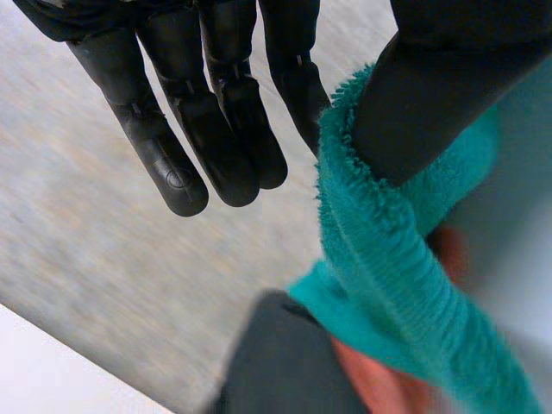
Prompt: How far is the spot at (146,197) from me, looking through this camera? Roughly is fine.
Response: 58 cm.

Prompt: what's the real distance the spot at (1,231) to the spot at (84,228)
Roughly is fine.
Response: 13 cm.

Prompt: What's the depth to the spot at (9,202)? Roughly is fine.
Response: 55 cm.

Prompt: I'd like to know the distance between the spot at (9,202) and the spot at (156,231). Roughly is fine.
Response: 24 cm.

